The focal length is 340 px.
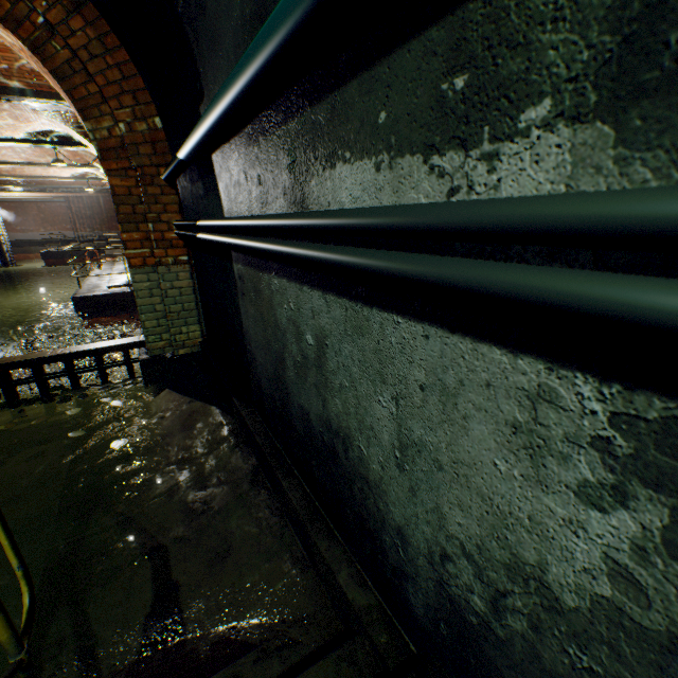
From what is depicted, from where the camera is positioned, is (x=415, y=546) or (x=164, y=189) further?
(x=164, y=189)

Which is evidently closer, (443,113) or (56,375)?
(443,113)

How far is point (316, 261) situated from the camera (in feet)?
3.26

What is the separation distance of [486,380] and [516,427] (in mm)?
102

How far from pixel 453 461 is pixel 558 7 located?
83 centimetres

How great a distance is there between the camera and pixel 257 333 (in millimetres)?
2184

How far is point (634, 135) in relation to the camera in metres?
0.42

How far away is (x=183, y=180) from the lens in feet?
11.2

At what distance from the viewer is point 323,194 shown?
1.10 meters

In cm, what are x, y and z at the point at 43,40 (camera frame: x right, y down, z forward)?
(-265, -268, 305)

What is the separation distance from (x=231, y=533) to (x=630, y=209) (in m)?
2.36

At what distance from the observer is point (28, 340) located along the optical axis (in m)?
22.9

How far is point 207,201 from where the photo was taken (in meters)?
2.69

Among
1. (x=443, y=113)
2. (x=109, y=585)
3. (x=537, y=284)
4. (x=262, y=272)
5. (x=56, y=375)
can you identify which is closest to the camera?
(x=537, y=284)

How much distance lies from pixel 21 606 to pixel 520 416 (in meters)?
3.02

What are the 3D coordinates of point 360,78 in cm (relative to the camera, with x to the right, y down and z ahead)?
(5, -63, 82)

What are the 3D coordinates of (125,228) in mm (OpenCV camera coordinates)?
(-2367, -1228, 3760)

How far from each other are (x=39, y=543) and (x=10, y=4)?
440cm

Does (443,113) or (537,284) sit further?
(443,113)

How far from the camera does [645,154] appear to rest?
1.35ft

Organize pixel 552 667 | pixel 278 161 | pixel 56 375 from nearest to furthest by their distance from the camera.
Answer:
1. pixel 552 667
2. pixel 278 161
3. pixel 56 375

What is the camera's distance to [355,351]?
44.8 inches

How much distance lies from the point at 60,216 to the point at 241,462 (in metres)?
48.0
